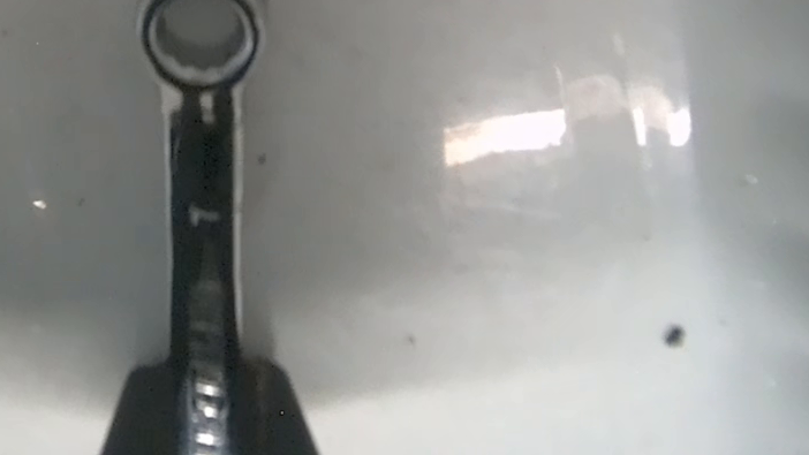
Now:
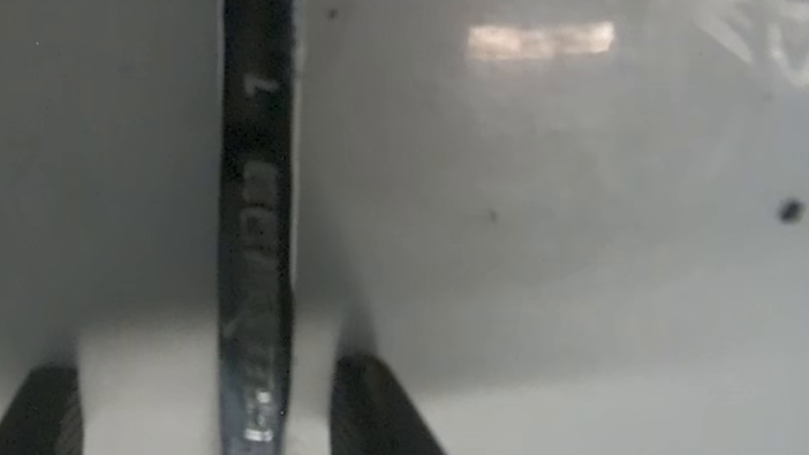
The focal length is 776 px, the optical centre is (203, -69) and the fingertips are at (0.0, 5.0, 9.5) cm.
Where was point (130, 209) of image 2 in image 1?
[89, 314]
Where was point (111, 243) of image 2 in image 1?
[71, 344]
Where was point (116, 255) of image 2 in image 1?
[74, 347]
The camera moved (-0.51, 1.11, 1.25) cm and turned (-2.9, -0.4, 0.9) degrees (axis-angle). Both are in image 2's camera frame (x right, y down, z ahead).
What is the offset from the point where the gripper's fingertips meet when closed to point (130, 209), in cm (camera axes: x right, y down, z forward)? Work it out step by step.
Match in image 1: (89, 314)
Lens distortion: small, but non-square pixels can throw off triangulation
Estimated depth ≈ 8.4 cm
Right of the camera ≈ -0.8 cm
Down from the camera ≈ 2.8 cm
From the fingertips = (right, down, depth) − fingertips = (-0.8, 2.8, 8.4) − (0.0, 5.0, 9.5) = (-0.8, -2.2, -1.1) cm
Between the fingers? no
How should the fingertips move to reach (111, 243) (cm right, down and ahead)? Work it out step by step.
Match in image 1: (71, 344)
Lens distortion: small, but non-square pixels can throw off triangulation
Estimated depth ≈ 8.6 cm
Right of the camera ≈ -1.0 cm
Down from the camera ≈ 3.2 cm
From the fingertips = (right, down, depth) − fingertips = (-1.0, 3.2, 8.6) − (0.0, 5.0, 9.5) = (-1.0, -1.8, -0.9) cm
Between the fingers? no
